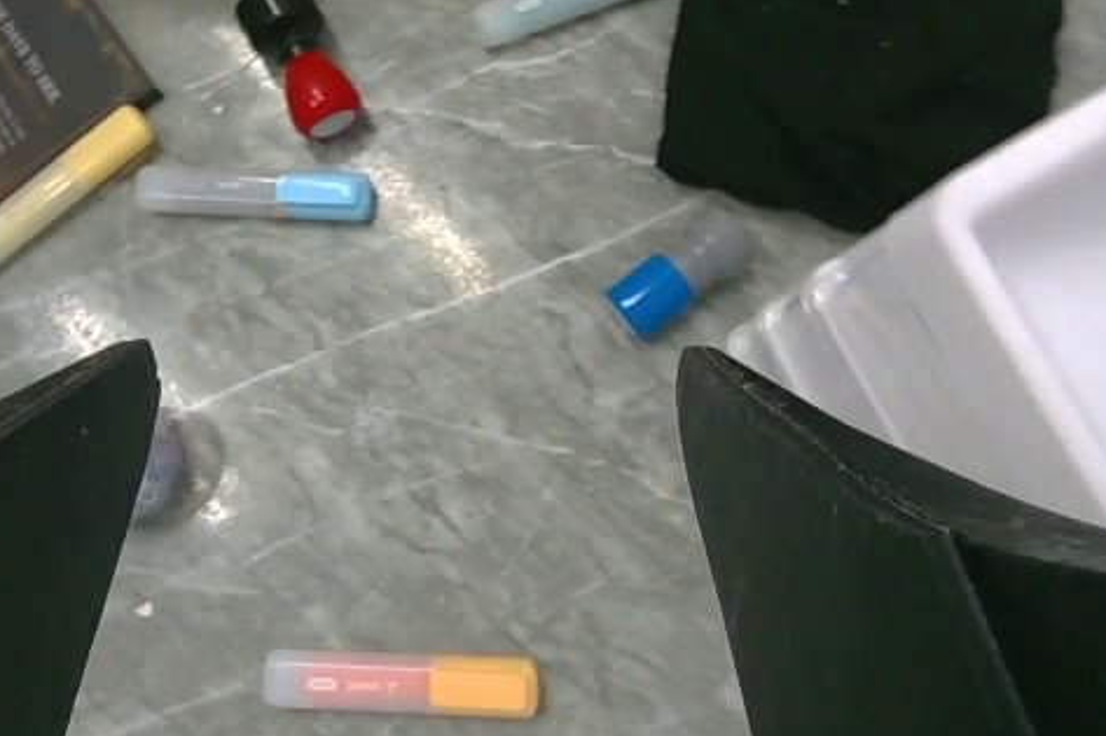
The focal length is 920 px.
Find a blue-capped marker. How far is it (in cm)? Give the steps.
Position in the image: (309, 197)
Endpoints: (136, 191), (372, 198)
Size in pixels = √((372 - 136)² + (198 - 191)²) = 236 px
True size ≈ 12.0 cm
Depth = focal length × true size / size in pixels = 920 × 12.0 / 236 = 46.8 cm
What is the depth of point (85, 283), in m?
0.46
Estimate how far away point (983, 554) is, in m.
0.07
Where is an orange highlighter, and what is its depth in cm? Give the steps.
Position in the image: (302, 678)
Endpoints: (264, 679), (538, 688)
Size in pixels = √((538 - 264)² + (688 - 679)²) = 274 px
True size ≈ 11.8 cm
Depth = focal length × true size / size in pixels = 920 × 11.8 / 274 = 39.6 cm
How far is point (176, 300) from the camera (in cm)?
45.5
